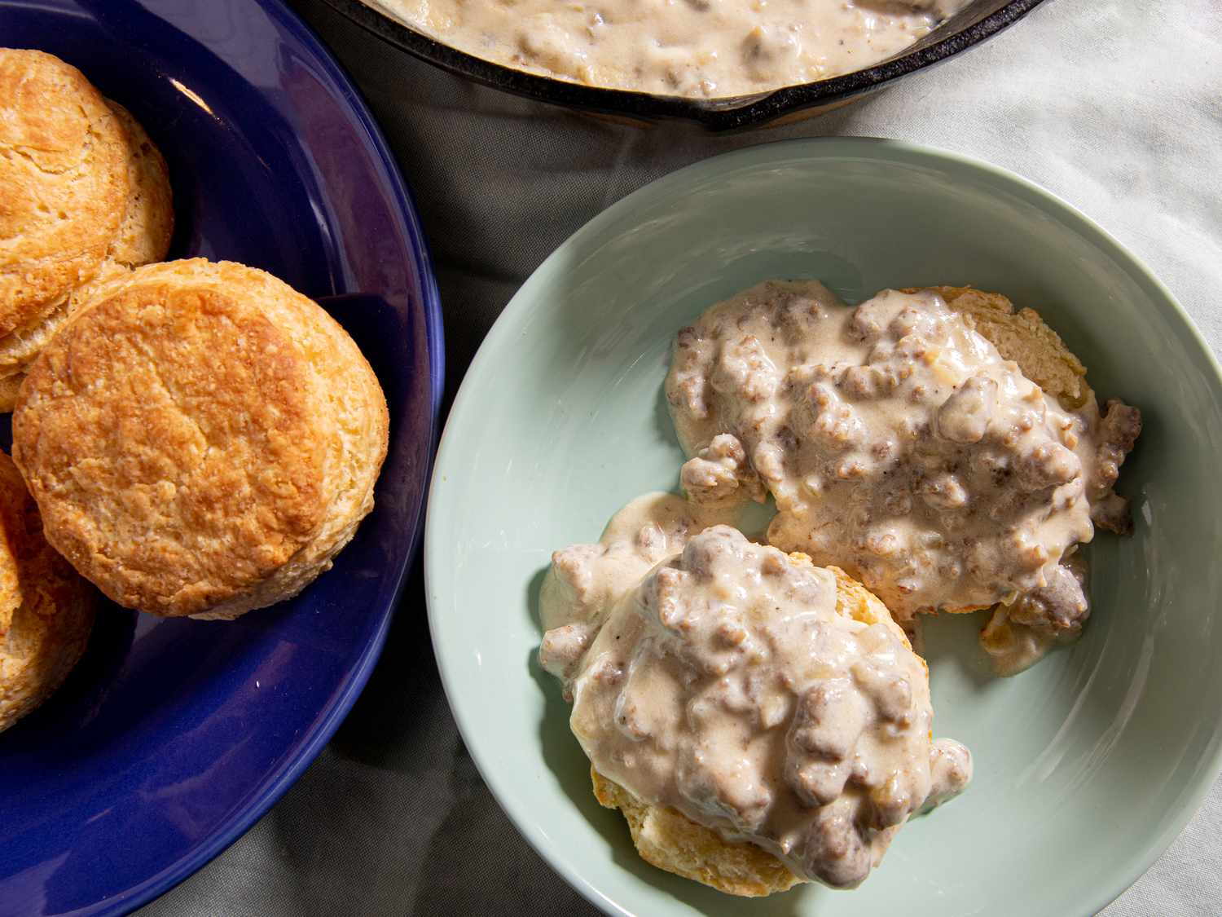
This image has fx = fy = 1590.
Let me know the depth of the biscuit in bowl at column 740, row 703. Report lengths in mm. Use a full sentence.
The biscuit in bowl at column 740, row 703 has a depth from the camera of 309 millimetres.
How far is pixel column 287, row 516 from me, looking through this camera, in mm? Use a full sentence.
The z-distance from the camera to pixel column 287, row 516 is 321 millimetres.
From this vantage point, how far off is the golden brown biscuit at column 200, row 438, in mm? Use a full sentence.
Relative to the camera, the golden brown biscuit at column 200, row 438 sits at a depth of 323 millimetres.
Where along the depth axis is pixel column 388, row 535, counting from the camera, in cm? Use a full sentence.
Pixel column 388, row 535 has a depth from the camera of 34.5 centimetres.
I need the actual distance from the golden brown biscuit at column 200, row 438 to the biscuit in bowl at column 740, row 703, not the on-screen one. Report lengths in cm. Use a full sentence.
The golden brown biscuit at column 200, row 438 and the biscuit in bowl at column 740, row 703 sit about 12.1 centimetres from each other.
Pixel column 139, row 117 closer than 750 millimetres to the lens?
yes
